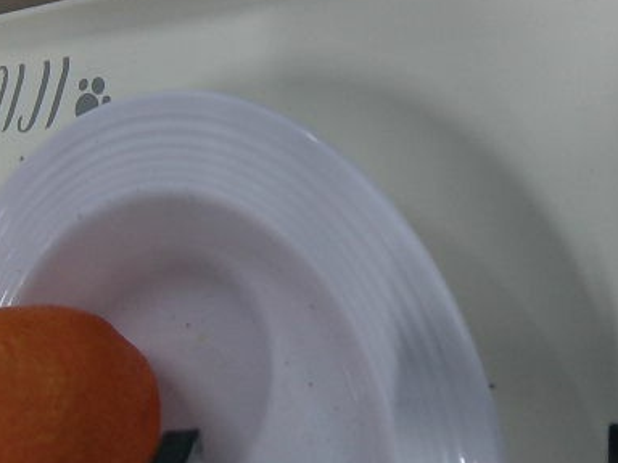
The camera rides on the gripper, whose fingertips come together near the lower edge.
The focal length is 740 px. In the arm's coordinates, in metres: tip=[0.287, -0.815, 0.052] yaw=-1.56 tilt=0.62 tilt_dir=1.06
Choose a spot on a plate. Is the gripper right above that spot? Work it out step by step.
Plate: at (295, 319)
Where the gripper would land: (436, 445)
Offset right in the picture: about -0.055 m
Offset up in the picture: about 0.031 m
Picture right, in the arm's axes = (cos(yaw), sin(yaw)) = (cos(-1.56), sin(-1.56)) = (0.011, -1.000)
Picture up, in the arm's axes = (-sin(yaw), cos(yaw)) = (1.000, 0.011)
Move = offset right * picture right + offset up * picture up = -0.055 * (0.011, -1.000) + 0.031 * (1.000, 0.011) = (0.030, 0.055) m
Goal = tip + move = (0.287, -0.815) + (0.030, 0.055) = (0.317, -0.760) m
Length of the move = sqrt(0.030^2 + 0.055^2) = 0.063 m
Lined up (within 0.02 m)? 0.063 >= 0.02, so no
